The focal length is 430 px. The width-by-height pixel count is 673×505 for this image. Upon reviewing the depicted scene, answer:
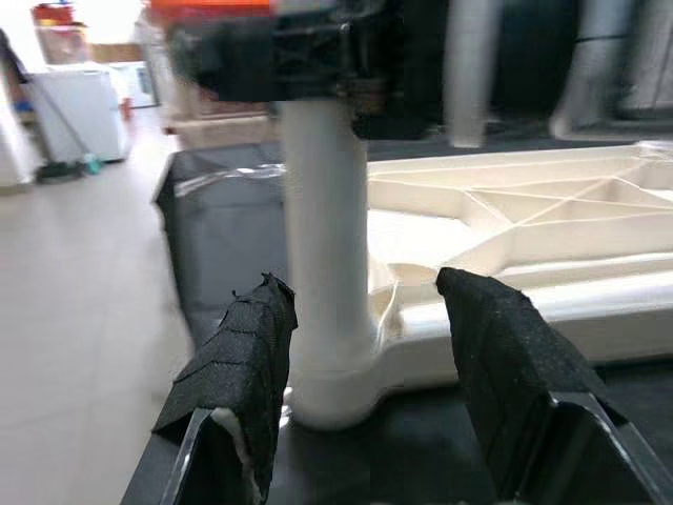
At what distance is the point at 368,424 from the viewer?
0.685ft

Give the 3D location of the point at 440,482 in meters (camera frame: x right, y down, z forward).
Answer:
(0.042, 0.098, 0.181)

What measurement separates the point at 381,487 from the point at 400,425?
3.3cm

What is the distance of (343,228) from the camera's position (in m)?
0.170

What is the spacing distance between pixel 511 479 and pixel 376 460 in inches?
5.30

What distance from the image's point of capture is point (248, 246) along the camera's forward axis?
0.397 m

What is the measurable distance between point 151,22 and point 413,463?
113.6cm

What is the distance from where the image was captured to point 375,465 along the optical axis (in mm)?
190

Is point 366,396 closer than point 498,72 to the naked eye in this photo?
No

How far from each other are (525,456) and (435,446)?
0.469 ft

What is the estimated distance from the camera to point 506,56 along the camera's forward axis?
10.7cm

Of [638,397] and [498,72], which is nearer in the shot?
[498,72]

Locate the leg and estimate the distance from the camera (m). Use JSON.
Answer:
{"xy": [325, 253], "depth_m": 0.174}

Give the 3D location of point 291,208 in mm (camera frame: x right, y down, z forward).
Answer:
(-20, -18, 173)

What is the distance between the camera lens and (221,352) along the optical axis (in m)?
0.071

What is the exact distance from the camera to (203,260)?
379 millimetres

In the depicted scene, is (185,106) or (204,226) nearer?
(204,226)

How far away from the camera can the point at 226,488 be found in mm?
64
